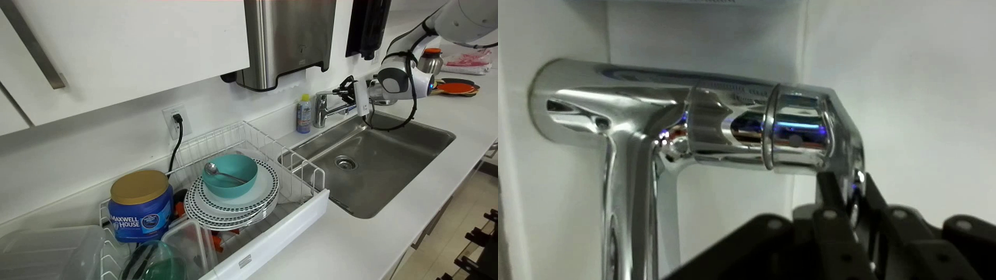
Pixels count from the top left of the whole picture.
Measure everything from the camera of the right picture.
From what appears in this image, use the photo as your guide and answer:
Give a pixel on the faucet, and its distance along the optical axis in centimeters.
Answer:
(652, 106), 24.9 centimeters

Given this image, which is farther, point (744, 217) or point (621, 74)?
point (744, 217)

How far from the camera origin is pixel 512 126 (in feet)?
0.84

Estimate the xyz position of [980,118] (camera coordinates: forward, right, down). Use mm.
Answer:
(273, 169, -16)

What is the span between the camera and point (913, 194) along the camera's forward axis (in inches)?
11.89

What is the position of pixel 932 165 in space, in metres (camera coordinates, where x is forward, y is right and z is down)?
(0.292, 0.144, 0.020)

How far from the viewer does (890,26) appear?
276mm

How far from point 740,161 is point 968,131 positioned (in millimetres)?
172

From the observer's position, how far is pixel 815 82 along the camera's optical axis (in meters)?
0.30

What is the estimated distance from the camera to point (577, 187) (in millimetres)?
307

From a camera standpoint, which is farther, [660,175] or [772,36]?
[772,36]

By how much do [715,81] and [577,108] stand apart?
0.303 feet

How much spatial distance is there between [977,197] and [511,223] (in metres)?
0.34

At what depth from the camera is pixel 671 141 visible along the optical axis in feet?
0.79

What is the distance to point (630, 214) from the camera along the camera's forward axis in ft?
0.74

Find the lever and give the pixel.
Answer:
(843, 141)

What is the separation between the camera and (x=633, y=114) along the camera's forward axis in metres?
0.25

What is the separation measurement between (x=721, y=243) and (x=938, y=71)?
0.762 ft
